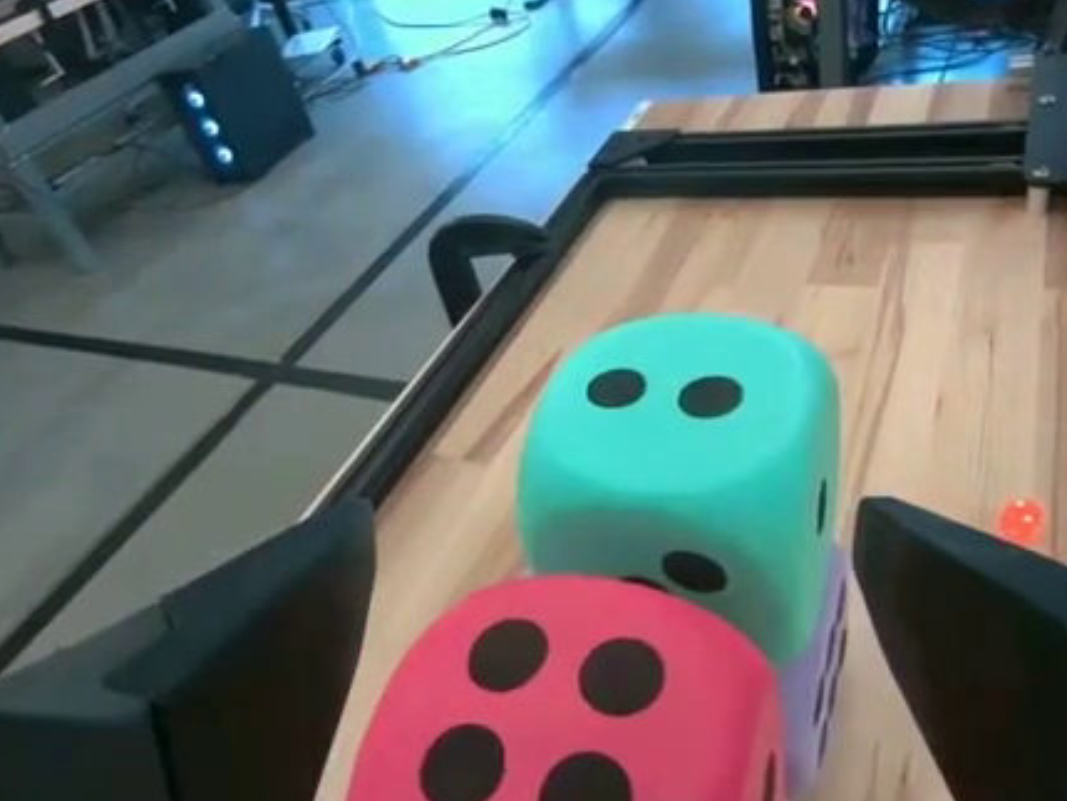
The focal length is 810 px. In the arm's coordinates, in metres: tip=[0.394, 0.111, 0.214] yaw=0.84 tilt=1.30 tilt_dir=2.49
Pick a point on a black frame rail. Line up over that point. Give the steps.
Black frame rail: at (497, 331)
Going straight down, the gripper lands at: (697, 768)
Gap right in the picture ≈ -0.102 m
Gap up in the picture ≈ 0.388 m
Picture right, in the arm's axes = (cos(yaw), sin(yaw)) = (cos(0.84), sin(0.84)) = (0.667, 0.745)
Picture up, in the arm's axes = (-sin(yaw), cos(yaw)) = (-0.745, 0.667)
Move = gap right * picture right + gap up * picture up = -0.102 * (0.667, 0.745) + 0.388 * (-0.745, 0.667) = (-0.357, 0.183) m
Goal = tip + move = (0.394, 0.111) + (-0.357, 0.183) = (0.037, 0.294) m
Distance to move = sqrt((-0.357)^2 + 0.183^2) = 0.401 m
Lined up already (within 0.02 m)? 0.401 >= 0.02, so no
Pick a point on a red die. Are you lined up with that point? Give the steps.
Red die: at (574, 705)
Going straight down, the gripper lands at: (697, 768)
Gap right in the picture ≈ -0.023 m
Gap up in the picture ≈ 0.015 m
Picture right, in the arm's axes = (cos(yaw), sin(yaw)) = (cos(0.84), sin(0.84)) = (0.667, 0.745)
Picture up, in the arm's axes = (-sin(yaw), cos(yaw)) = (-0.745, 0.667)
Move = gap right * picture right + gap up * picture up = -0.023 * (0.667, 0.745) + 0.015 * (-0.745, 0.667) = (-0.027, -0.007) m
Goal = tip + move = (0.394, 0.111) + (-0.027, -0.007) = (0.367, 0.104) m
Distance to move = sqrt((-0.027)^2 + (-0.007)^2) = 0.028 m
Lined up (within 0.02 m)? 0.028 >= 0.02, so no
